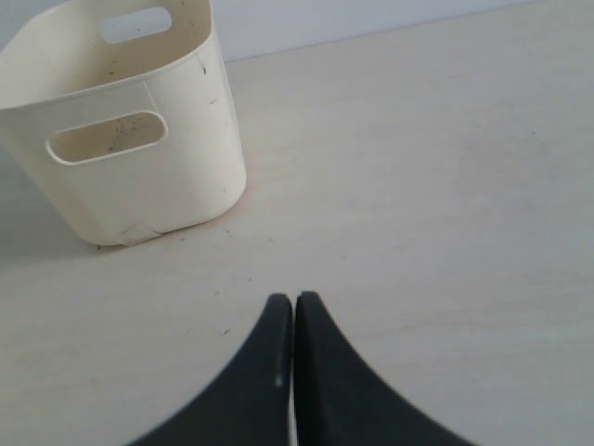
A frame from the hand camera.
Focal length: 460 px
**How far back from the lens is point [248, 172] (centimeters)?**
About 43 centimeters.

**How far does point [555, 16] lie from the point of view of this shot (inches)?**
Its depth is about 21 inches.

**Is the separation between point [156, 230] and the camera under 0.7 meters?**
yes

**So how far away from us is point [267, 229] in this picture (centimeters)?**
Close to 37 centimeters.

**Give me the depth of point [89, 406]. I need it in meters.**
0.28 meters.

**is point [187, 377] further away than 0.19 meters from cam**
yes

